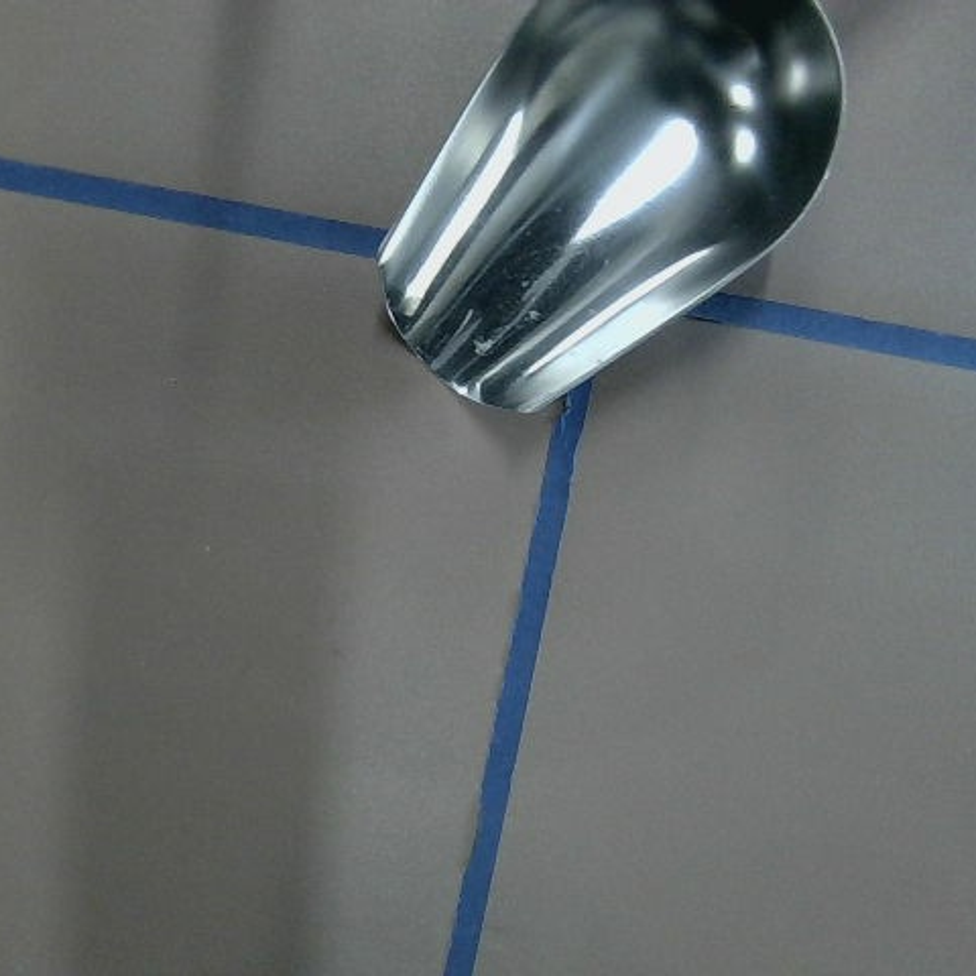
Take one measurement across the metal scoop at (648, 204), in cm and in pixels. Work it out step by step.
True size ≈ 9.5 cm
Endpoints: (478, 91), (742, 267)
Size in the image = √((742 - 478)² + (267 - 91)²) = 317 px
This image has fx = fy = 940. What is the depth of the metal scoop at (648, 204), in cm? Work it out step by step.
Depth = focal length × true size / size in the image = 940 × 9.5 / 317 = 28.2 cm
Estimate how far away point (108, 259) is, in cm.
31.5
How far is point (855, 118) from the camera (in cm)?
30.7
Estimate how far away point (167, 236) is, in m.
0.31
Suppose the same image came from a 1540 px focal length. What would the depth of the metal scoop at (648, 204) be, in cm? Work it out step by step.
Depth = focal length × true size / size in the image = 1540 × 9.5 / 317 = 46.2 cm
